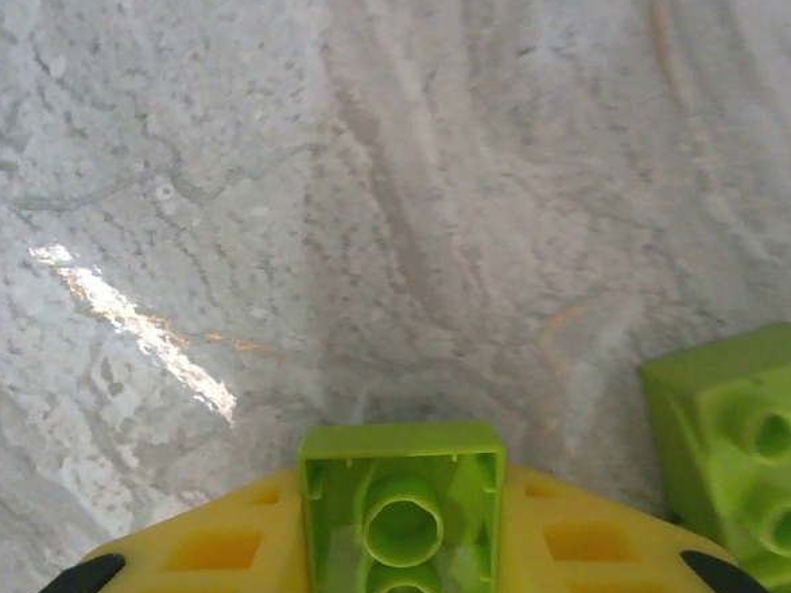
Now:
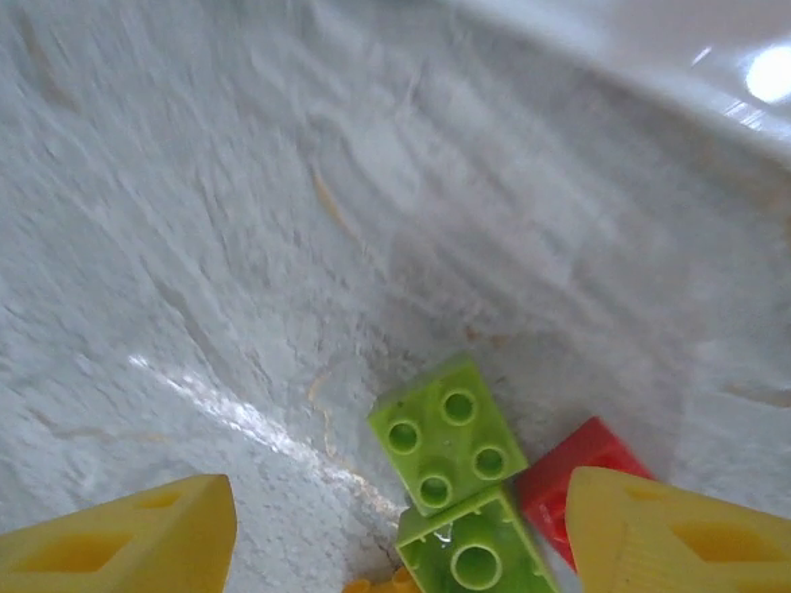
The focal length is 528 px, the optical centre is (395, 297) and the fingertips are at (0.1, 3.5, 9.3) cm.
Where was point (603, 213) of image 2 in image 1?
out of view
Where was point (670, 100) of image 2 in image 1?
out of view
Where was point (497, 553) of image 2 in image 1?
out of view
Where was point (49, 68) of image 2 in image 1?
out of view
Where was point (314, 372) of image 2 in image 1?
[560, 302]
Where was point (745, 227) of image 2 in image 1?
out of view
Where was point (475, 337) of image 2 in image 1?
out of view
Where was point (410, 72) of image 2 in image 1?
out of view
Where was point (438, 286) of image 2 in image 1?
[779, 217]
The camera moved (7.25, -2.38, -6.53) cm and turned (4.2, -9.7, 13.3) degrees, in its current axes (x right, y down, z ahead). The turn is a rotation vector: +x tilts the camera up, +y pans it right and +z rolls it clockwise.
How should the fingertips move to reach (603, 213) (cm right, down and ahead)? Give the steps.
Match in image 1: out of view, so can't triangulate
Estimated depth ≈ 14.8 cm
Right of the camera = (x − centre x) × depth ÷ focal length = (603 − 395) × 14.8 ÷ 528 = 5.8 cm
Down from the camera = (y − centre y) × depth ÷ focal length = (213 − 297) × 14.8 ÷ 528 = -2.4 cm
From the fingertips = (right, down, depth) − fingertips = (5.8, -2.4, 14.8) − (0.1, 3.5, 9.3) = (5.7, -5.9, 5.5) cm
If I closed now, would that point be between the fingertips? no
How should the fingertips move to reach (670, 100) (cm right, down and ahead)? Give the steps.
Match in image 1: out of view, so can't triangulate
Estimated depth ≈ 11.8 cm
Right of the camera = (x − centre x) × depth ÷ focal length = (670 − 395) × 11.8 ÷ 528 = 6.1 cm
Down from the camera = (y − centre y) × depth ÷ focal length = (100 − 297) × 11.8 ÷ 528 = -4.4 cm
From the fingertips = (right, down, depth) − fingertips = (6.1, -4.4, 11.8) − (0.1, 3.5, 9.3) = (6.0, -7.9, 2.5) cm
If I closed now, would that point be between the fingertips? no
